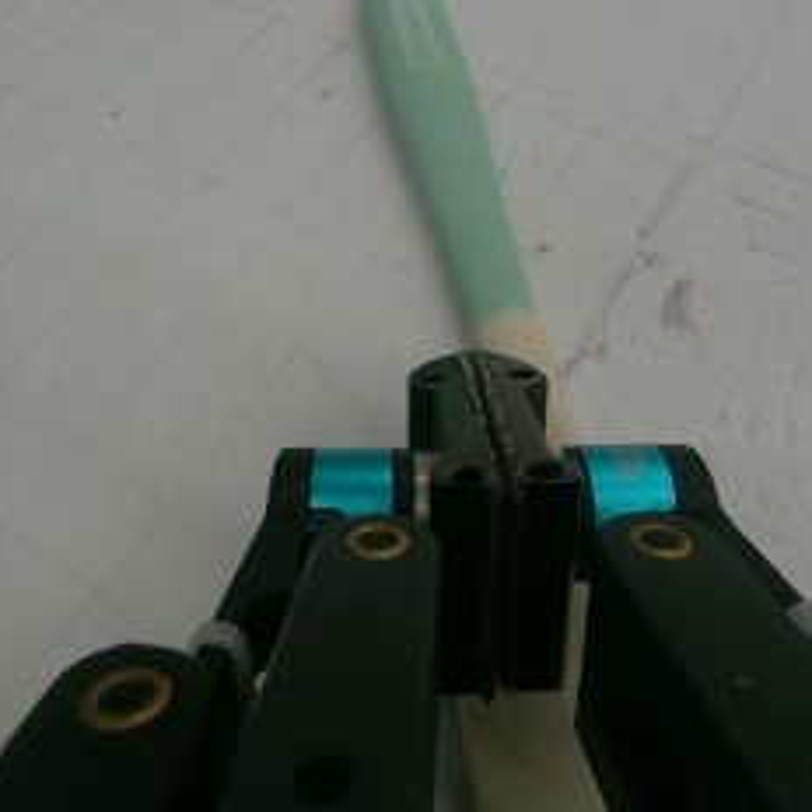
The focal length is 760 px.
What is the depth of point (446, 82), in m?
0.162
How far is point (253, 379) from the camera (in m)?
0.126
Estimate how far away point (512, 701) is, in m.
0.084
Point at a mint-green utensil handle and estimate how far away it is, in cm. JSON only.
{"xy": [432, 99], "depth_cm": 15.9}
